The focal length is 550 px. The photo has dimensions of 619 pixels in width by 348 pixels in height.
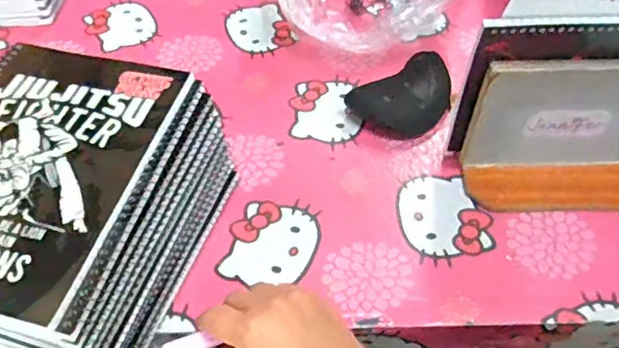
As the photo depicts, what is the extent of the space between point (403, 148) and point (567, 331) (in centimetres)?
20.0

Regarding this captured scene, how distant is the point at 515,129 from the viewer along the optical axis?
0.439 meters

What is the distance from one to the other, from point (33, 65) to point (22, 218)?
138 mm

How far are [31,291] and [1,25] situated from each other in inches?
16.92

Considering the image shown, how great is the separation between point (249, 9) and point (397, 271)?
35.4cm

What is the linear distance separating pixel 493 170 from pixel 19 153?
360mm

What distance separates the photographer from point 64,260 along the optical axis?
313 millimetres

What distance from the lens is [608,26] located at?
0.365m

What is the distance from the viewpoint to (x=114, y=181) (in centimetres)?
34.6

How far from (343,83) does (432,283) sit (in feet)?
0.739

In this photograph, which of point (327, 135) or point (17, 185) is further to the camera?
point (327, 135)

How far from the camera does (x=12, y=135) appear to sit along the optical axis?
0.370 m

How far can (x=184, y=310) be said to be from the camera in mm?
414

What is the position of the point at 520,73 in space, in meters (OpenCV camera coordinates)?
(0.151, -0.072, 0.393)

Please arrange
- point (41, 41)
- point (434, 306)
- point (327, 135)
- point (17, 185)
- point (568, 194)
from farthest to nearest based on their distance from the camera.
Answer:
point (41, 41)
point (327, 135)
point (568, 194)
point (434, 306)
point (17, 185)

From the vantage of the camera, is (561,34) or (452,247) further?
(452,247)

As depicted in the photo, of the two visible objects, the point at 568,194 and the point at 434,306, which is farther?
the point at 568,194

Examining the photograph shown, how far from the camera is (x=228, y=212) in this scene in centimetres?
46.0

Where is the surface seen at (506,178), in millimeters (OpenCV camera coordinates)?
(166, 4, 461)

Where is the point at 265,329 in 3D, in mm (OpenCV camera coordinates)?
(-26, 92, 324)

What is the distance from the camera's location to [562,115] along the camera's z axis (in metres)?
0.428

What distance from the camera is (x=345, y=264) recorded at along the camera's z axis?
43.3 cm

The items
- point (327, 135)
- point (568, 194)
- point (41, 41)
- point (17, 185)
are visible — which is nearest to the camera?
point (17, 185)
